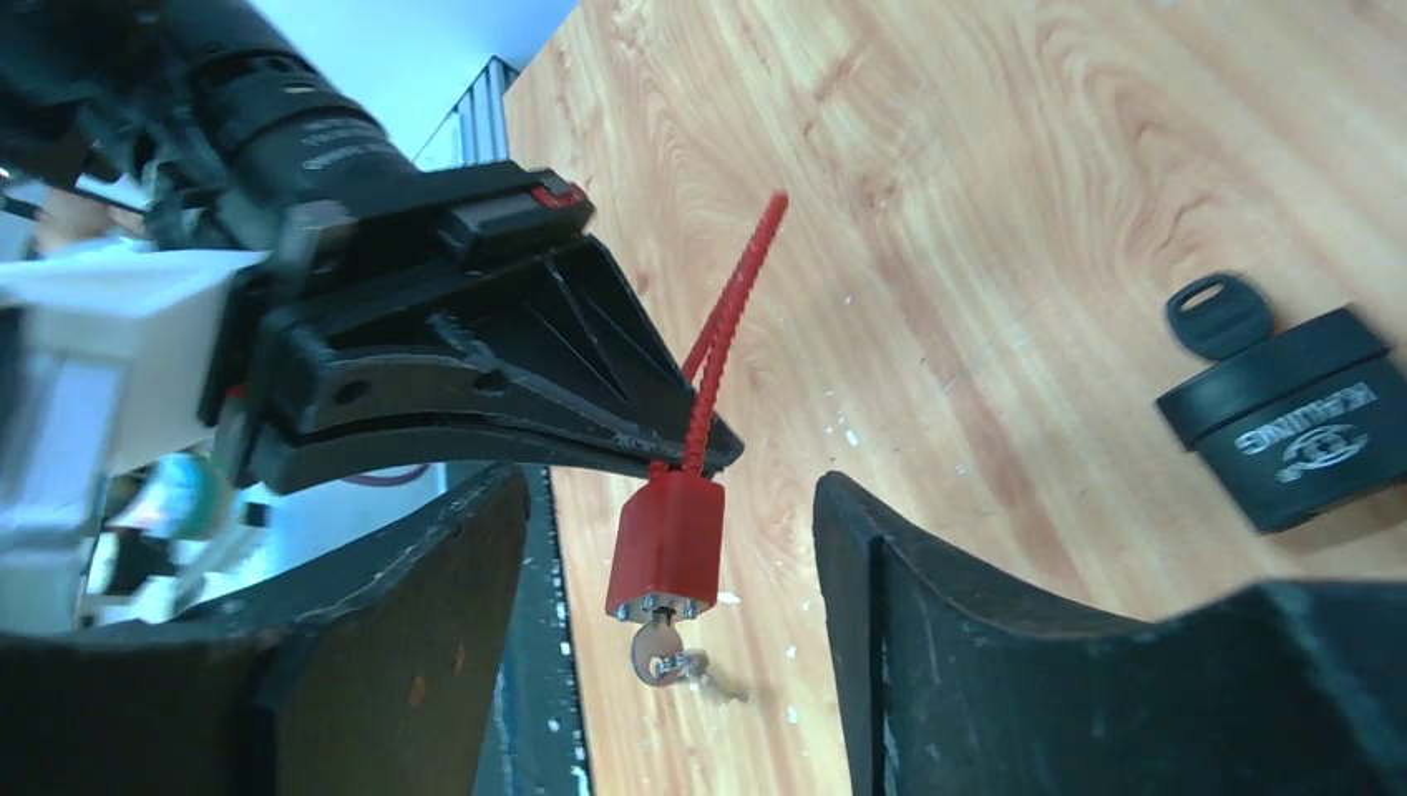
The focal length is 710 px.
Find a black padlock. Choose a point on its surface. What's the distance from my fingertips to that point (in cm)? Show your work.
Where the fingertips would meet: at (667, 480), depth: about 14.9 cm
Black padlock: at (1286, 415), depth: about 20.2 cm
Forward = object depth - fingertip depth = 20.2 - 14.9 = 5.3 cm
Right of the fingertips: about 17.5 cm
Down from the fingertips: about -1.2 cm
Total distance = sqrt(forward^2 + right^2 + down^2) = sqrt(5.3^2 + 17.5^2 + (-1.2)^2) = 18.3 cm
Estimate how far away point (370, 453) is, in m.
0.170
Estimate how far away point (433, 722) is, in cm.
9.8
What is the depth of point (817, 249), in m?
0.374
